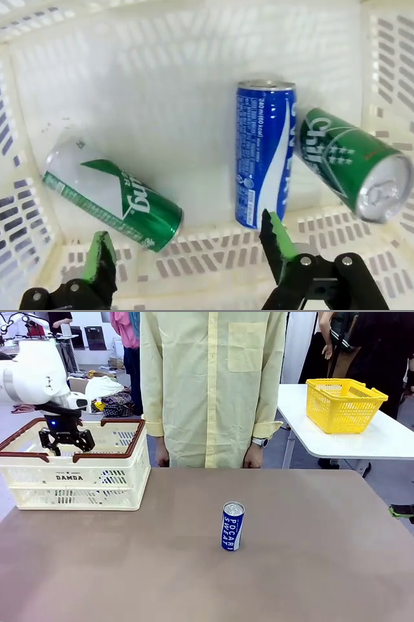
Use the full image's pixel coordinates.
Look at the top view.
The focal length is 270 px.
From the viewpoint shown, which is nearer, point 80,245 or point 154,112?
point 154,112

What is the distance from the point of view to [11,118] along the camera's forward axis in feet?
0.702

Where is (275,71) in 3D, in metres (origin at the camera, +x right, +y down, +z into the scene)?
(0.064, -0.077, 0.238)

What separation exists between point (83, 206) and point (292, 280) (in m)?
0.188

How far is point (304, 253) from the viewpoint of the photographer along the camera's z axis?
0.108 metres

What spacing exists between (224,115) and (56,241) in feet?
0.773

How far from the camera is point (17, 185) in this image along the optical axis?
0.215m

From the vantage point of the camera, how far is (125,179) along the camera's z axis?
0.231 m

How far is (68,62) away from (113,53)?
0.045 meters

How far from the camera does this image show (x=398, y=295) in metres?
0.165

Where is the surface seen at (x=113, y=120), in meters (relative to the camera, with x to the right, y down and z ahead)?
(-0.088, -0.033, 0.243)

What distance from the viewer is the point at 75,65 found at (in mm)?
220

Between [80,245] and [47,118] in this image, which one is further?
[80,245]

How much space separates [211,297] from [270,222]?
0.115m

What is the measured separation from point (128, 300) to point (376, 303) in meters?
0.202

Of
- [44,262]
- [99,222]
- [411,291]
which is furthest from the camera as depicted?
[99,222]

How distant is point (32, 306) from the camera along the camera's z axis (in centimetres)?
7.5

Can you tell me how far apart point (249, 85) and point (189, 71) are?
58mm

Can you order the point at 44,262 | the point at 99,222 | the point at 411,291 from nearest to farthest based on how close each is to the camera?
the point at 411,291 → the point at 44,262 → the point at 99,222

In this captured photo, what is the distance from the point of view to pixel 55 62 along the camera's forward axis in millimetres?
216

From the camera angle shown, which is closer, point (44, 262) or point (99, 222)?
point (44, 262)

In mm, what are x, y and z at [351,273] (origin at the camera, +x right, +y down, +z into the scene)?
(58, 47, 89)

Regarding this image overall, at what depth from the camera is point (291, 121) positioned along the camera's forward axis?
209 mm
